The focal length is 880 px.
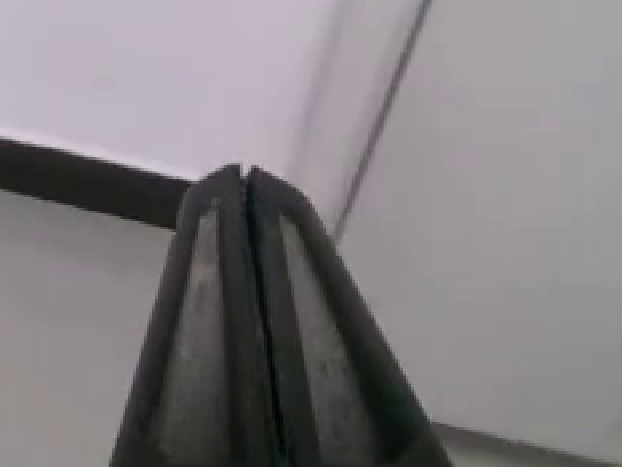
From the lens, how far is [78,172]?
77.0 centimetres

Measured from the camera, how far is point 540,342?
0.551m

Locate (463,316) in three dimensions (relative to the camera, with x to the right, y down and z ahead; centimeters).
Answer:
(8.7, 4.9, 53.4)

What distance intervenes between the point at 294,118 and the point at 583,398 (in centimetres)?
30.6

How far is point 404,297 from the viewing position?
52.3 cm

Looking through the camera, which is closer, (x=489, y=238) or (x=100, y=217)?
(x=489, y=238)

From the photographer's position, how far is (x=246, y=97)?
0.714 meters

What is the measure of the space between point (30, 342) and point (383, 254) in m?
0.361

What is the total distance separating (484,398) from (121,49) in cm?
38.0

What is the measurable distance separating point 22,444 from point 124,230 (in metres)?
0.220

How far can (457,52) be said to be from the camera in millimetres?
394

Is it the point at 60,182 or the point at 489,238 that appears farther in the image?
the point at 60,182

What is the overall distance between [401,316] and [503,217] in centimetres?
9.8

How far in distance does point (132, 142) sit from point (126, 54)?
9.1 cm

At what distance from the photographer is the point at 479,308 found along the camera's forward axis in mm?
529

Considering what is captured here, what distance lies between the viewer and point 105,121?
29.14 inches

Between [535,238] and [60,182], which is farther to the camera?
[60,182]

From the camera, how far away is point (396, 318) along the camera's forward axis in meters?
0.538

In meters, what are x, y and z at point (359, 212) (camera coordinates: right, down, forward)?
(0.023, -0.012, 0.470)

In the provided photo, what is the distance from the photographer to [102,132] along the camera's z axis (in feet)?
2.449

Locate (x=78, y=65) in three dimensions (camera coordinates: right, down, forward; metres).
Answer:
(-0.193, -0.140, 0.701)
